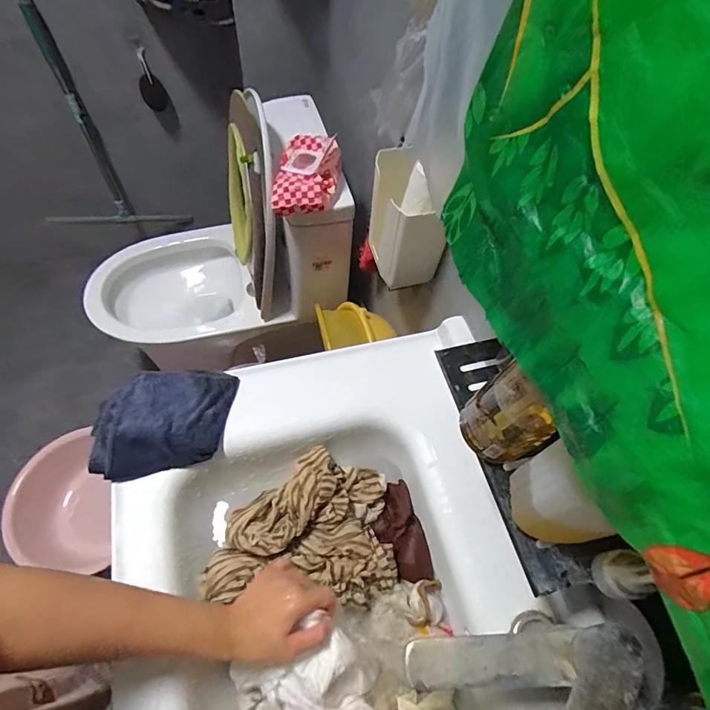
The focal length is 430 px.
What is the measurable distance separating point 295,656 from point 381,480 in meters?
0.230

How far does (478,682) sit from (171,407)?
1.460 ft

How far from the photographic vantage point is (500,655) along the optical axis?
35.0 cm

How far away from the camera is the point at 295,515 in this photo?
52.9cm

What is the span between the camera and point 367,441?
613mm

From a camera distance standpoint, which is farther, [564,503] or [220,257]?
[220,257]

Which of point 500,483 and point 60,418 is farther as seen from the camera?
point 60,418

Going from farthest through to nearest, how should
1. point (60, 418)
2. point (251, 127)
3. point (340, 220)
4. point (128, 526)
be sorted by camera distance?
point (60, 418)
point (251, 127)
point (340, 220)
point (128, 526)

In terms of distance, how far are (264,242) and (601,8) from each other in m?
0.831

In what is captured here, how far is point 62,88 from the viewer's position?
3.702 ft

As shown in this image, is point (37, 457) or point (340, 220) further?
point (37, 457)

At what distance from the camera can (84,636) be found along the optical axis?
1.158 ft

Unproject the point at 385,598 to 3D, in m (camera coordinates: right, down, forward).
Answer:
(0.038, 0.303, 0.537)

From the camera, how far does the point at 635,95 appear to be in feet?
0.523

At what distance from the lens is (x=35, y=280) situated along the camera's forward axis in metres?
1.475

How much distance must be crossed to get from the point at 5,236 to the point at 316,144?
3.971 feet

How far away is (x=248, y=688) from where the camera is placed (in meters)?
0.476

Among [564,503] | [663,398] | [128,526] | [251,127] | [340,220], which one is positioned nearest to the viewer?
[663,398]

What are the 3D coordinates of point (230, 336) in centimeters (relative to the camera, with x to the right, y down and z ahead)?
(-33.5, -4.9, 116.3)

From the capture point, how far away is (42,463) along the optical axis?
115.6 centimetres

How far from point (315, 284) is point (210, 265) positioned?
425mm

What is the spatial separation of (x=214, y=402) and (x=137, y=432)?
3.82 inches

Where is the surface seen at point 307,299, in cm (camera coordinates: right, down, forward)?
(-11.8, -13.8, 107.8)
